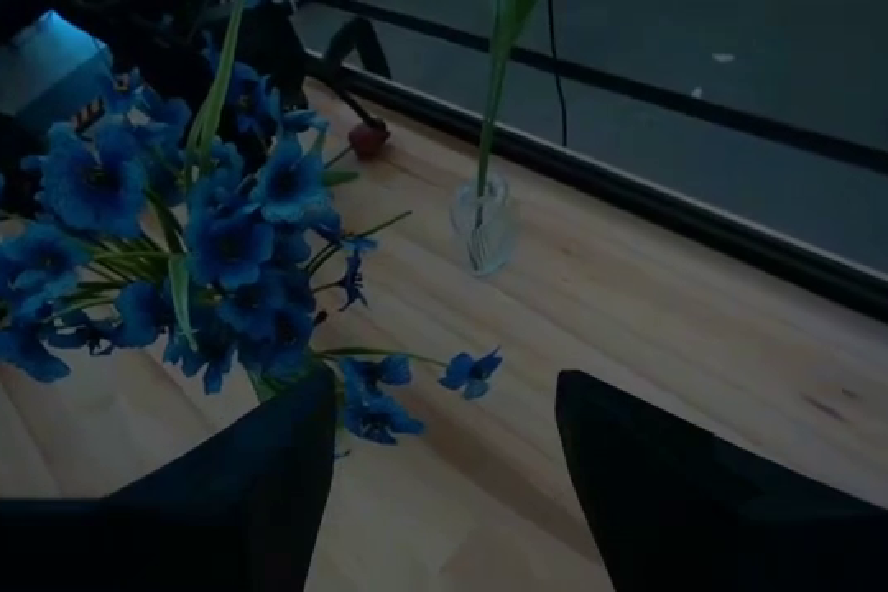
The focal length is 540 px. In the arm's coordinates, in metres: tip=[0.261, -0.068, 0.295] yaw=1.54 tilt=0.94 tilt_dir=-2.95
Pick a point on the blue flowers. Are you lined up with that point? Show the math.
Blue flowers: pixel (199, 247)
Where the gripper would land, going straight down: (551, 555)
Offset right in the image ~ -0.101 m
Offset up in the image ~ 0.081 m
Image right, in the arm's axes = (cos(yaw), sin(yaw)) = (cos(1.54), sin(1.54)) = (0.031, 1.000)
Image up, in the arm's axes = (-sin(yaw), cos(yaw)) = (-1.000, 0.031)
Move = offset right * image right + offset up * image up = -0.101 * (0.031, 1.000) + 0.081 * (-1.000, 0.031) = (-0.084, -0.098) m
Goal = tip + move = (0.261, -0.068) + (-0.084, -0.098) = (0.177, -0.166) m
Distance to move = sqrt((-0.084)**2 + (-0.098)**2) = 0.129 m
Lined up (within 0.02 m)? 0.129 >= 0.02, so no
